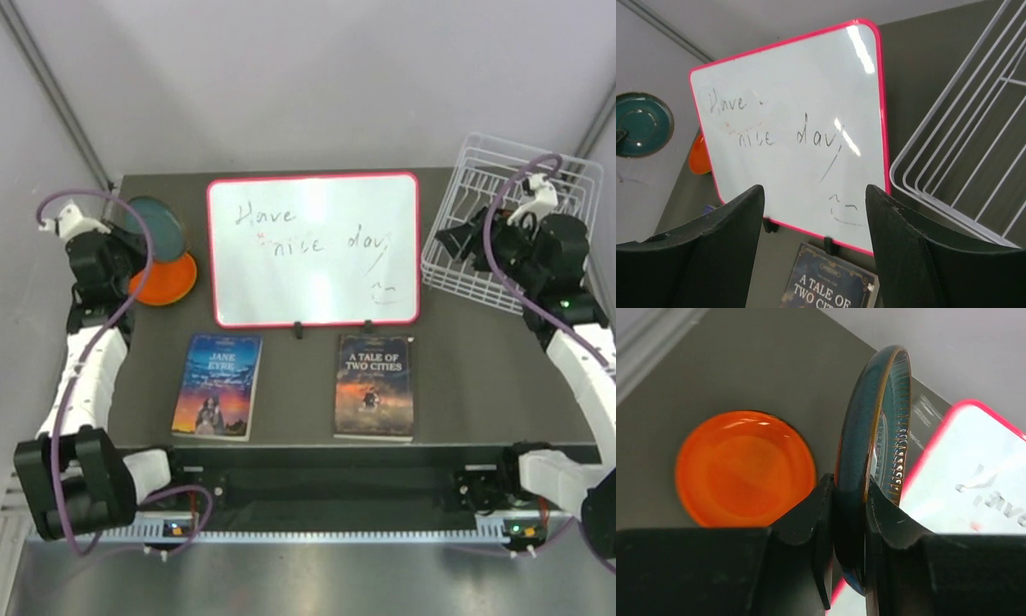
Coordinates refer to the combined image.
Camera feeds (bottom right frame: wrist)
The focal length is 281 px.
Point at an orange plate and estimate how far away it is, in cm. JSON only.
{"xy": [742, 468], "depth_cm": 32.7}
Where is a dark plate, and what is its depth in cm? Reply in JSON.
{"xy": [859, 440], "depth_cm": 10.1}
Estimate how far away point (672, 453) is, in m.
0.31
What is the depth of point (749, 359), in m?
0.40
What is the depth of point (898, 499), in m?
0.23
